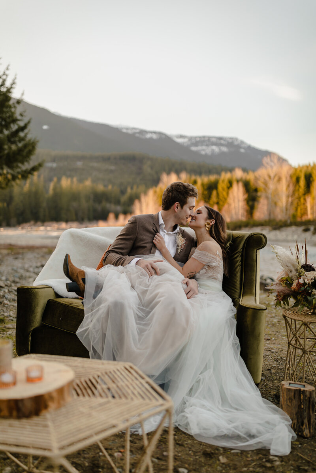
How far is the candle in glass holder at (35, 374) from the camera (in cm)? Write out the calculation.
Opposite edges: (34, 364), (34, 382)
True size ≈ 6.6 cm
Size in pixels = 382 − 364 = 18 px
Focal length ≈ 340 px
Depth = focal length × true size / size in pixels = 340 × 6.6 / 18 = 124.7 cm
